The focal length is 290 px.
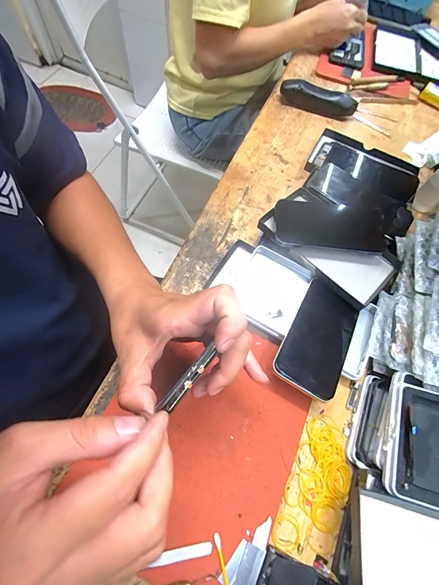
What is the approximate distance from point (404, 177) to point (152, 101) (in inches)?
52.07

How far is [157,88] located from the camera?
51.83 inches

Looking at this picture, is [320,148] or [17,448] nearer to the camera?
[17,448]

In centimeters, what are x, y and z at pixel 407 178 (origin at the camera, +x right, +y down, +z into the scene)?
(31.5, -19.1, 48.2)

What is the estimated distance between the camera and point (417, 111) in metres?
0.58

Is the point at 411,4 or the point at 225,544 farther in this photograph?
the point at 411,4

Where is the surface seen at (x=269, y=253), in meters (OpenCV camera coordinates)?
(0.068, -0.053, 0.391)

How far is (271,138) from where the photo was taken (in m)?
0.52

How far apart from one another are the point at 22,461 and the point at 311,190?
0.44 meters

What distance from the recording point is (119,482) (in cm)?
14.0

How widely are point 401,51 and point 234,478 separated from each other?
0.94m

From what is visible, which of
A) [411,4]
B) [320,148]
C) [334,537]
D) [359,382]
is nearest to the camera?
[334,537]

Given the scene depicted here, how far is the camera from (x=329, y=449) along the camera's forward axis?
0.32 metres

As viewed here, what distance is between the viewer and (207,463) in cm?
30.1

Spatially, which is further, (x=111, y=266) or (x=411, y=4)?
(x=411, y=4)

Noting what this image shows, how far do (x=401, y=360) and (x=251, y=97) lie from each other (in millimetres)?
701

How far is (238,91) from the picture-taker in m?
0.69

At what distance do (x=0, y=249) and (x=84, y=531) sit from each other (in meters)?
0.23

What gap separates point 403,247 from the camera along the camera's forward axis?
37.9 cm

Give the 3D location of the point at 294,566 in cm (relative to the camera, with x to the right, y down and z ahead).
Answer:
(6.8, 24.8, 25.9)

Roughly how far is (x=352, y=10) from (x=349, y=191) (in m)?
0.41

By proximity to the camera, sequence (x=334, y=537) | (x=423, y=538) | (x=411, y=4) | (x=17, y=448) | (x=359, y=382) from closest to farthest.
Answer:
(x=17, y=448), (x=423, y=538), (x=334, y=537), (x=359, y=382), (x=411, y=4)

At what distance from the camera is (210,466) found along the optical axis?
300 millimetres
